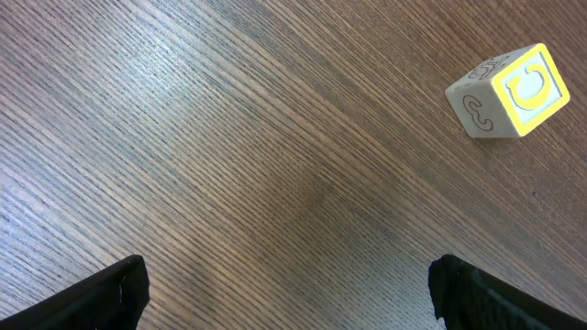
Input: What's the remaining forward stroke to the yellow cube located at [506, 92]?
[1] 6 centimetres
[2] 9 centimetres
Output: [1] 6 centimetres
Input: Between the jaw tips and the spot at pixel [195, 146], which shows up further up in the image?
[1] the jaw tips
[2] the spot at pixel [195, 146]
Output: [2] the spot at pixel [195, 146]
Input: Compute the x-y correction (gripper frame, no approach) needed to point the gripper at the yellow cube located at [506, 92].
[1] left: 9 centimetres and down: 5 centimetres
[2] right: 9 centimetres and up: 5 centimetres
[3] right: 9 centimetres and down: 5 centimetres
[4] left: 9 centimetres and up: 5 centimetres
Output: [2] right: 9 centimetres and up: 5 centimetres
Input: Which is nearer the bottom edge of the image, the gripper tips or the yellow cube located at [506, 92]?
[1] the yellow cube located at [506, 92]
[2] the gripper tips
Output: [2] the gripper tips
